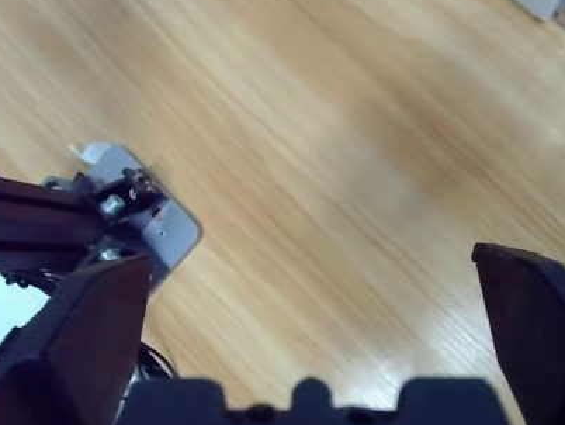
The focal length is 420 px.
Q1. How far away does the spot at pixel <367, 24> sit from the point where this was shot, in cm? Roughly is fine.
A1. Maybe 33 cm.

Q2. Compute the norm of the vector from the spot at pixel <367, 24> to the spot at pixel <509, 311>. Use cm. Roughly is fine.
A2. It's about 28 cm.

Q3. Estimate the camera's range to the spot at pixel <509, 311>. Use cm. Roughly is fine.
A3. 10 cm, roughly.

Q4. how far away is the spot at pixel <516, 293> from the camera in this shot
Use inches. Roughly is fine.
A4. Depth: 4 in.

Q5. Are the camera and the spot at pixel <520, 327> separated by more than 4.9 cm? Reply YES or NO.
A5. YES

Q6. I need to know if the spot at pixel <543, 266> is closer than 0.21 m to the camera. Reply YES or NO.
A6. YES

